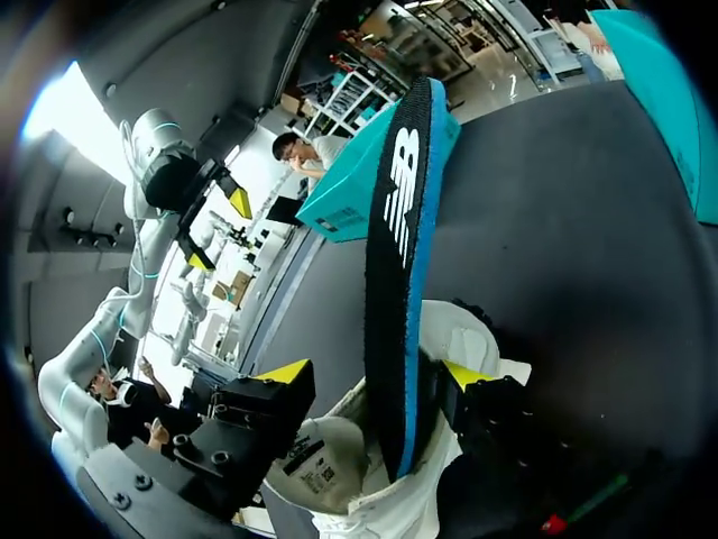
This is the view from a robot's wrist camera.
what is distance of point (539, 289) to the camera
approx. 174 millimetres
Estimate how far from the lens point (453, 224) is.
approx. 311 millimetres
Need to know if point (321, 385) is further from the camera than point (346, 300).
no
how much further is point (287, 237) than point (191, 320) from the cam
approx. 466 millimetres
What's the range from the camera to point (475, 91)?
approx. 2523 millimetres
